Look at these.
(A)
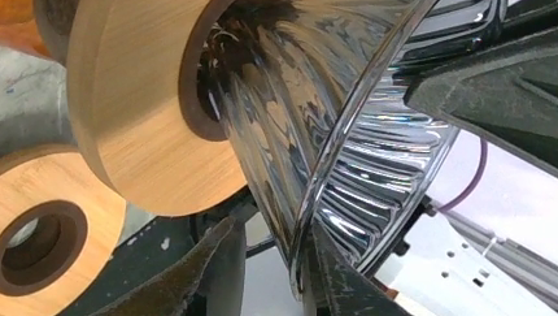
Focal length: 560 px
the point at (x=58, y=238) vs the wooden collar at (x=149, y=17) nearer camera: The wooden collar at (x=149, y=17).
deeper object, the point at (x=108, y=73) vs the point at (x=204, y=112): The point at (x=204, y=112).
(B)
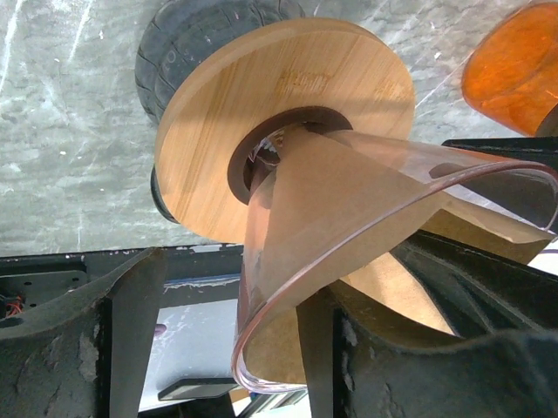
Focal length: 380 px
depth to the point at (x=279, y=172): 0.142m.
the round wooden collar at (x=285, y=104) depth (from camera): 0.146m.
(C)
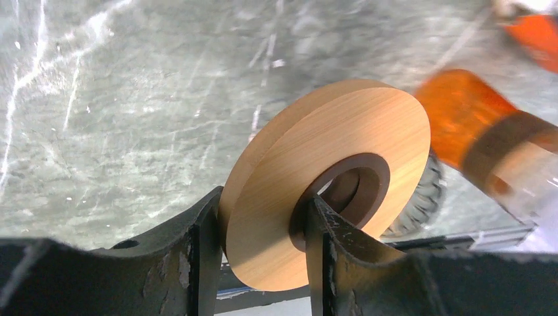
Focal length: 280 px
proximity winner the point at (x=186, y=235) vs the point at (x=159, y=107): The point at (x=186, y=235).
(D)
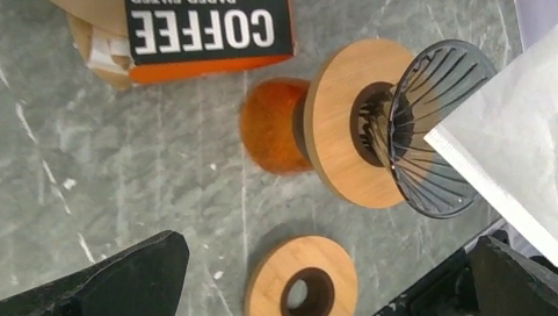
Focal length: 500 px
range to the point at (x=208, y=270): 0.443m.
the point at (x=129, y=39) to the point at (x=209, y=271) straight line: 0.203m.
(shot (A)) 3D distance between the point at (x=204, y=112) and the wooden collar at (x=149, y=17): 0.043m.
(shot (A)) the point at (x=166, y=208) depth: 0.190m.
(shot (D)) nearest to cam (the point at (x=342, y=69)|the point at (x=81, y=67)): The point at (x=342, y=69).
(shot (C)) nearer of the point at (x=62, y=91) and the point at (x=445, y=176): The point at (x=62, y=91).
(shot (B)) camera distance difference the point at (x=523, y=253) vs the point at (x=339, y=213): 0.039m.
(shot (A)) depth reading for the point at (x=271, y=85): 0.151m.
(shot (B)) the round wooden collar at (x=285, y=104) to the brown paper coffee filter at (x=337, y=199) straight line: 0.059m.
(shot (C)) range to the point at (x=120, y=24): 0.177m.
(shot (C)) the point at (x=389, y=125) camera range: 0.123m.
